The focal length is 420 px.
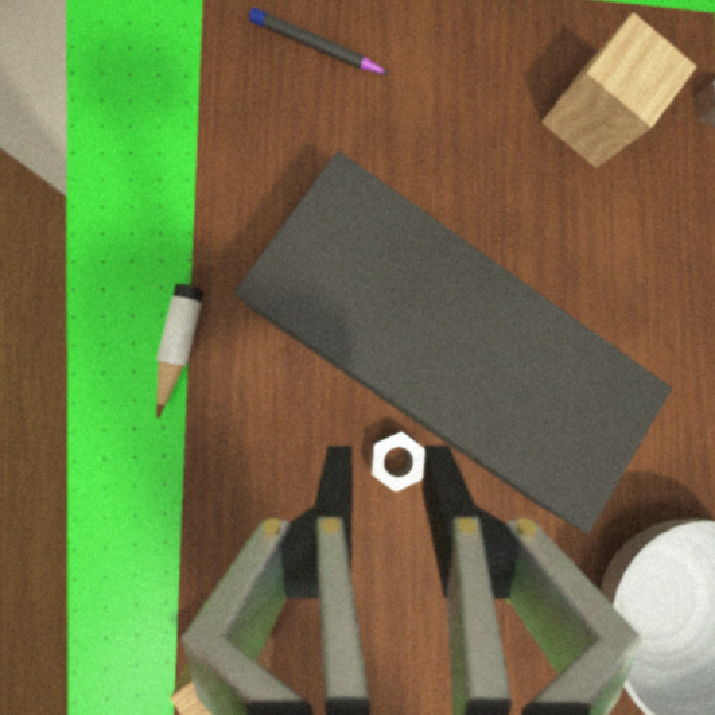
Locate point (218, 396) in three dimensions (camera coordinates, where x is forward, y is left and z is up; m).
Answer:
(0.278, 0.092, -0.026)

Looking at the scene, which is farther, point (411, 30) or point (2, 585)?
point (2, 585)

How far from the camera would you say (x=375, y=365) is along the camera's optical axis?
232mm

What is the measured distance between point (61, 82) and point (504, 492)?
1455mm

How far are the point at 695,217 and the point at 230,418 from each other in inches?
14.64

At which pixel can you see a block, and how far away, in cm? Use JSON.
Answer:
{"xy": [620, 92], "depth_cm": 26.0}

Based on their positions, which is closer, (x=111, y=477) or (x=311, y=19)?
(x=111, y=477)

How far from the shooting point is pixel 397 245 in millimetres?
237

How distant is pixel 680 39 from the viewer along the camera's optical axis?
1.073 feet

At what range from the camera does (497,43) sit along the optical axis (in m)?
0.310

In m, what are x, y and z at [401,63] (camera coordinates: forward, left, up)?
(0.302, -0.032, 0.212)

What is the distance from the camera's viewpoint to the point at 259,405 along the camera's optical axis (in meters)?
0.280

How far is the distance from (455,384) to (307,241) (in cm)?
11.4

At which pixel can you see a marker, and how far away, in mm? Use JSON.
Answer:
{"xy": [177, 339], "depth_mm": 259}

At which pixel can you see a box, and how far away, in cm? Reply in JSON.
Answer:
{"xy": [455, 342], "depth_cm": 23.8}

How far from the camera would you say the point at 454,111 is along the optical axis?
30.4cm

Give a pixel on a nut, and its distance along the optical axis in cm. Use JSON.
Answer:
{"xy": [410, 467], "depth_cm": 27.8}

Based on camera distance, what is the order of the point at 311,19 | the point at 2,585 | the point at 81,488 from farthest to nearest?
1. the point at 2,585
2. the point at 311,19
3. the point at 81,488

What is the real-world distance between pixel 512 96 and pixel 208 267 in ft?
0.832

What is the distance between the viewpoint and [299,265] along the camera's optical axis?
0.230 m

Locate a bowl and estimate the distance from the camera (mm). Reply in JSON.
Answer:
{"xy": [677, 620], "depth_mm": 301}

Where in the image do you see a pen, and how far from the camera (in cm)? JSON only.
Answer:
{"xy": [313, 41], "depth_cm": 28.7}

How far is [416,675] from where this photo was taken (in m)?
0.284
